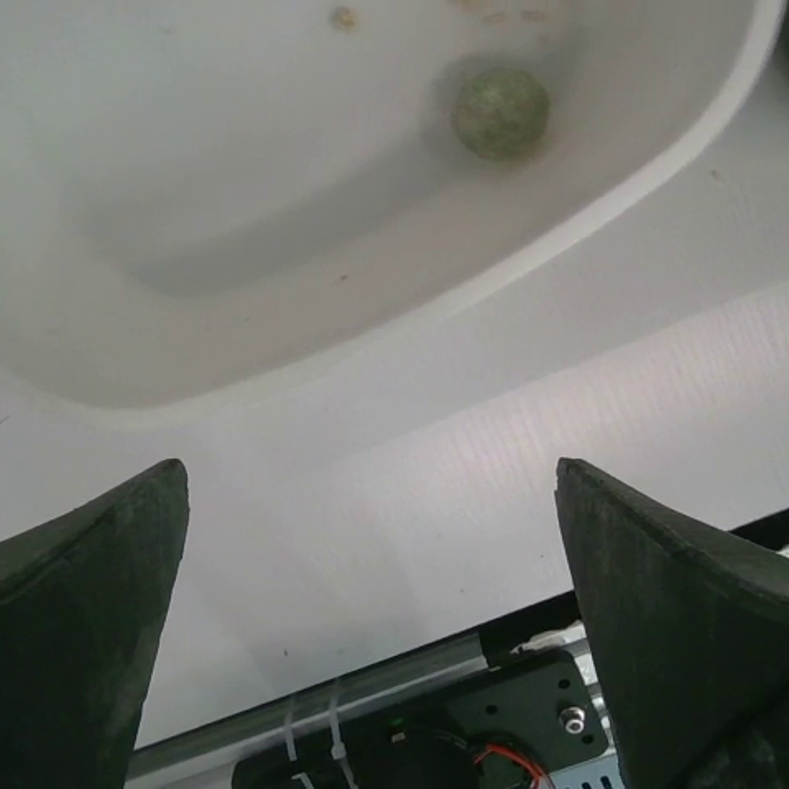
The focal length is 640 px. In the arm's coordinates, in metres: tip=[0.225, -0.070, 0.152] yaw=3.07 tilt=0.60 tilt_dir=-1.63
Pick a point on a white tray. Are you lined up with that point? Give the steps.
White tray: pixel (168, 201)
Where the gripper would land if lowered vertically: (376, 349)
Error right in the image ≈ -0.086 m
Error up in the image ≈ 0.064 m
Image right, in the arm's axes = (cos(yaw), sin(yaw)) = (cos(3.07), sin(3.07)) = (-0.997, 0.072)
Image up, in the arm's axes = (-sin(yaw), cos(yaw)) = (-0.072, -0.997)
Move = error right × image right + error up × image up = -0.086 × (-0.997, 0.072) + 0.064 × (-0.072, -0.997) = (0.081, -0.070) m
New position = tip + move = (0.225, -0.070) + (0.081, -0.070) = (0.306, -0.140) m
Length of the move = √(0.081² + (-0.070)²) = 0.107 m
Lined up (within 0.02 m)? 0.107 ≥ 0.02, so no
